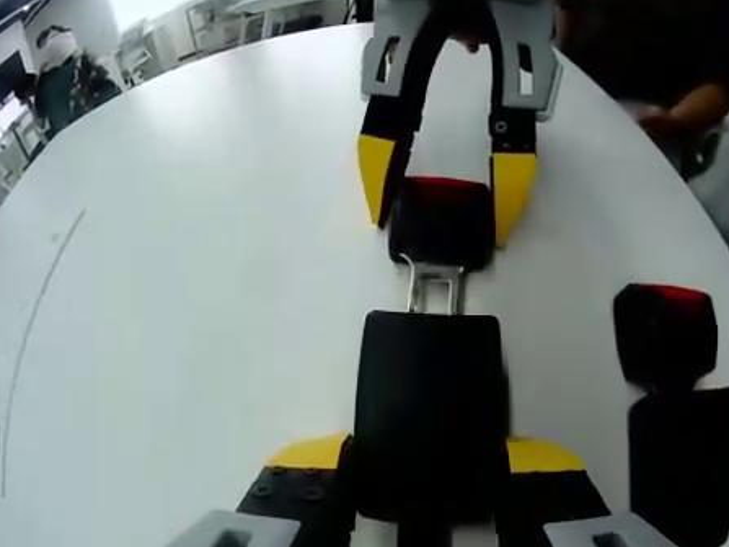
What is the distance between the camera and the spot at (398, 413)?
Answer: Close to 9.8 centimeters.
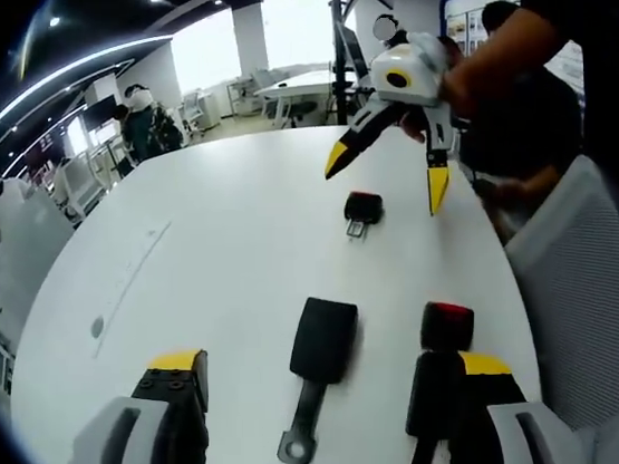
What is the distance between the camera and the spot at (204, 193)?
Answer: Close to 46.3 centimeters.
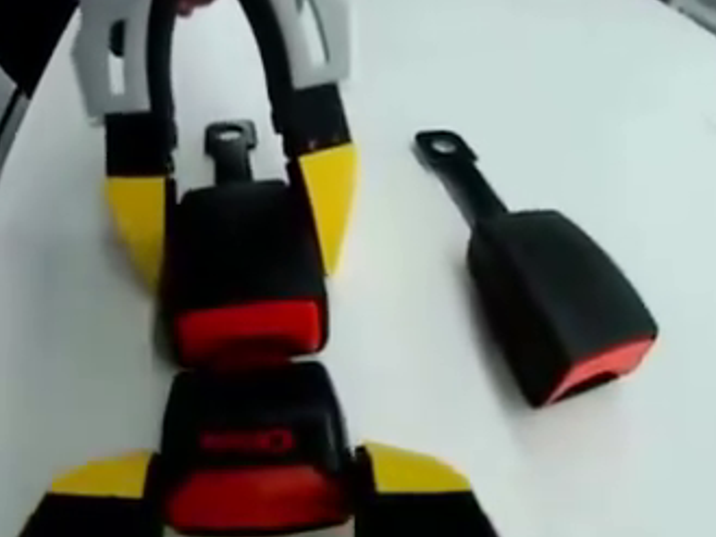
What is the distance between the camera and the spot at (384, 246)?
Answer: Close to 19.0 centimeters.
